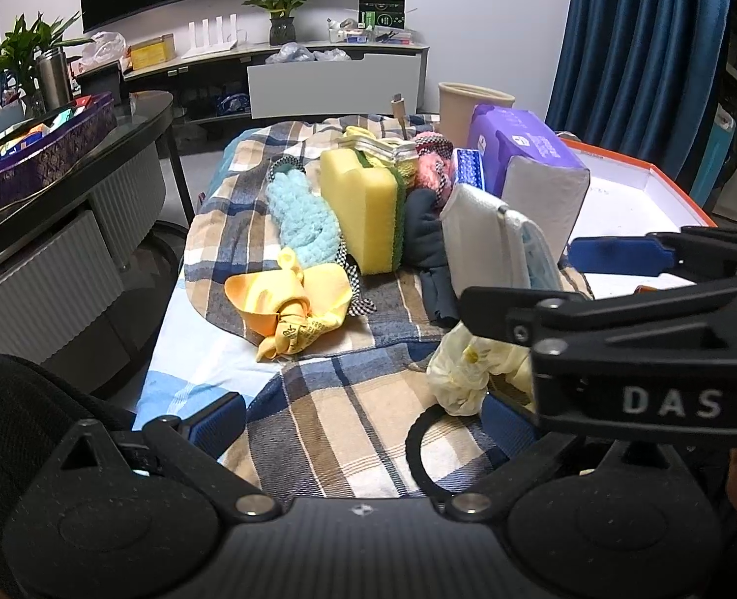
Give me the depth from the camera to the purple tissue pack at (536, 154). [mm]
roughly 237 mm
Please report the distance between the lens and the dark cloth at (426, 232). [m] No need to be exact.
roughly 0.25 m
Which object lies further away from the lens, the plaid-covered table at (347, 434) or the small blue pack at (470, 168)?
the small blue pack
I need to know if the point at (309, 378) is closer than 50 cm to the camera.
yes
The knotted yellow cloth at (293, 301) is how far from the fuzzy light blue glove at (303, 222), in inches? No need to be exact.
roughly 3 in
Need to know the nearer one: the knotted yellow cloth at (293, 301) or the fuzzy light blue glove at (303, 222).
the knotted yellow cloth
